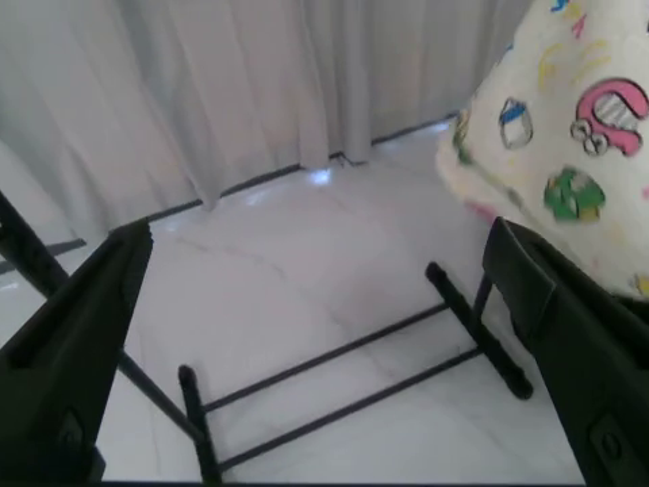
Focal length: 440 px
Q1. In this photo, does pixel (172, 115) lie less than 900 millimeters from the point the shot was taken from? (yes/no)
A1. No.

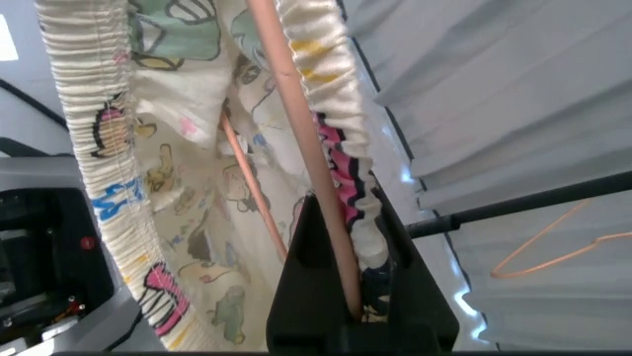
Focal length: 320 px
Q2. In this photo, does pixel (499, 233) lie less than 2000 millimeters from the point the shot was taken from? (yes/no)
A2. Yes.

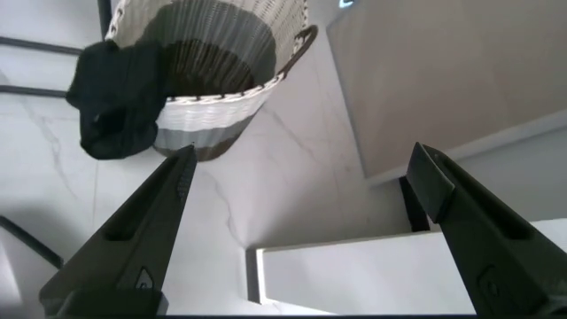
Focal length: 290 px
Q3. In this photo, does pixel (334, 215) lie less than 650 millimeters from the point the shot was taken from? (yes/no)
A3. No.

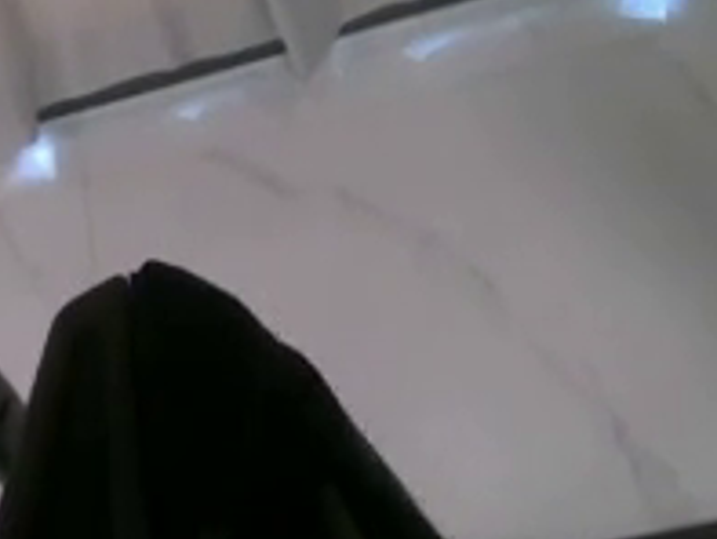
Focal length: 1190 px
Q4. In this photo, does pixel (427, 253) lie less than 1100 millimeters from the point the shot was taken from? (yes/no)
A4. No.

